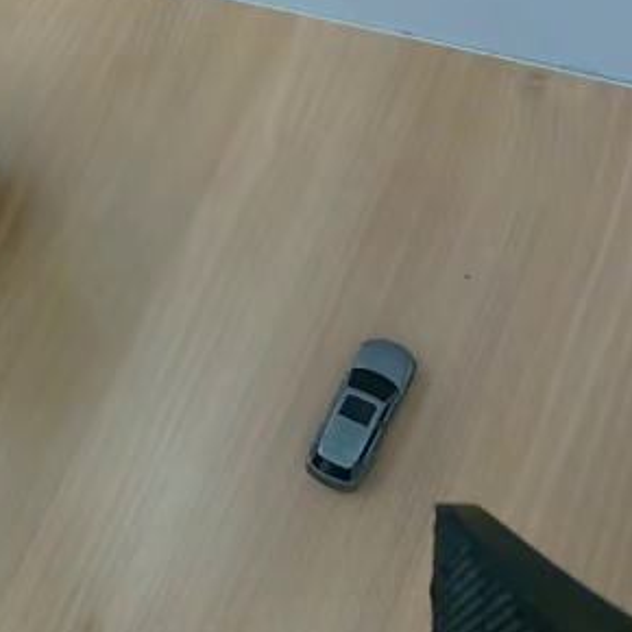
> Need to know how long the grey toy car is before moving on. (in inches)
It comes to about 2.7 in.
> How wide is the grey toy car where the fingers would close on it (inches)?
Close to 0.9 in.
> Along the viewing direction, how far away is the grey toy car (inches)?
Maybe 14.0 in.
